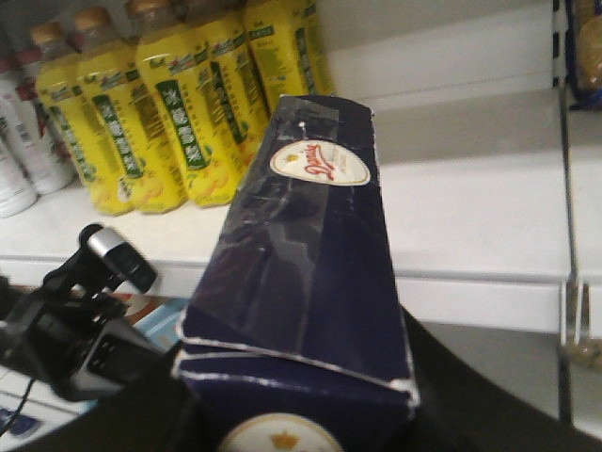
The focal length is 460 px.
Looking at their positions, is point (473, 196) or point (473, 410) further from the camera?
point (473, 196)

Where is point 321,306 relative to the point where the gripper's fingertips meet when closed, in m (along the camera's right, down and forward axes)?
(0.003, -0.014, -0.041)

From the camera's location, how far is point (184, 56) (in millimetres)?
414

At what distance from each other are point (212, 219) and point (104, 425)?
1.306 ft

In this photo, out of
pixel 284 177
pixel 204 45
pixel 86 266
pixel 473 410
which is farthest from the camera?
pixel 204 45

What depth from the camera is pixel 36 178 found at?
66.7cm

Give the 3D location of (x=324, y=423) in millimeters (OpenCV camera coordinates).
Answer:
(3, 32, 71)

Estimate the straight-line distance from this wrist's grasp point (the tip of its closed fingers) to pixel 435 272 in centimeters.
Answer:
21.3

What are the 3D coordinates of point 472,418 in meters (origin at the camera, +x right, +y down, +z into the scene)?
(0.024, 0.029, 0.065)

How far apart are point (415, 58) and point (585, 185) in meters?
0.313

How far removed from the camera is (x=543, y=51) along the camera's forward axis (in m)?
0.530

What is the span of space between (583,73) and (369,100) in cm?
25.9

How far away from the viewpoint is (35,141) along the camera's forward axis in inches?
25.50

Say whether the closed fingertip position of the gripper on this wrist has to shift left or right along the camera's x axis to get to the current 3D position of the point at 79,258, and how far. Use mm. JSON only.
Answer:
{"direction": "left", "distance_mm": 172}

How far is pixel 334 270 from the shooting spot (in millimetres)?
88

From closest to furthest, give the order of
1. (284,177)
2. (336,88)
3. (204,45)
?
(284,177), (204,45), (336,88)

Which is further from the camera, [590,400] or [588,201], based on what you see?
[590,400]

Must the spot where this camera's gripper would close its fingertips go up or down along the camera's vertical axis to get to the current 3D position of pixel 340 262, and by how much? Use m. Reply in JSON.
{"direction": "up", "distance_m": 0.020}

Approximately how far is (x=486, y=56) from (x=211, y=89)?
333mm

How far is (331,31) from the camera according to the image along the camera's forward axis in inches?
23.82

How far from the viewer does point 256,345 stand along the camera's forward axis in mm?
73

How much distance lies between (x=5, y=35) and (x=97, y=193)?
15.13 inches

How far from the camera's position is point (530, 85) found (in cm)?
54.3

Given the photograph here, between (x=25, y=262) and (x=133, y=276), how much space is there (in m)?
0.219

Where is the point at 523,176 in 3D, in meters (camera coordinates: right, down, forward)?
(0.179, -0.028, 0.376)

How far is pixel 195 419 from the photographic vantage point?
0.229 ft
